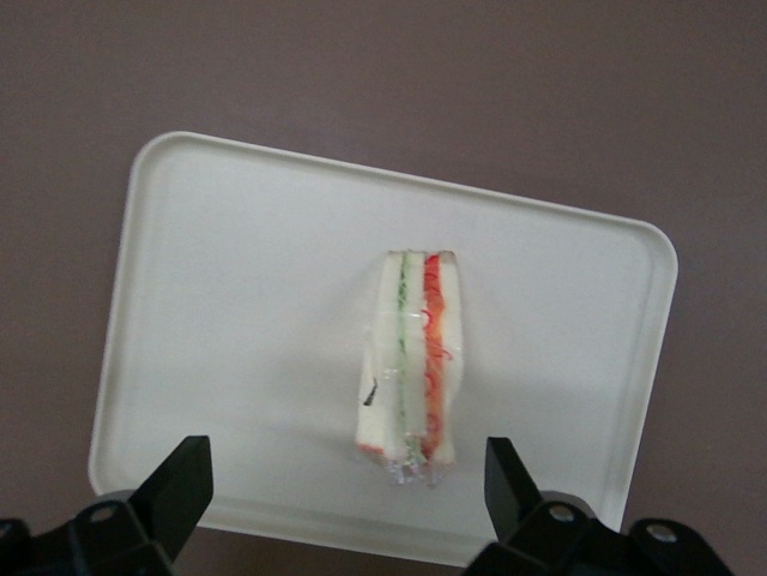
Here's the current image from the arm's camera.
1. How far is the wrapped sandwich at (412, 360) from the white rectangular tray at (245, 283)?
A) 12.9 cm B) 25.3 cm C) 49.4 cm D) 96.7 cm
A)
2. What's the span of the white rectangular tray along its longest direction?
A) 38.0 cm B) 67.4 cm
A)
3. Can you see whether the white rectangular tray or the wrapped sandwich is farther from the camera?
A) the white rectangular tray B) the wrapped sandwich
A)
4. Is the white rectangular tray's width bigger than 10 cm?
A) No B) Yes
B)
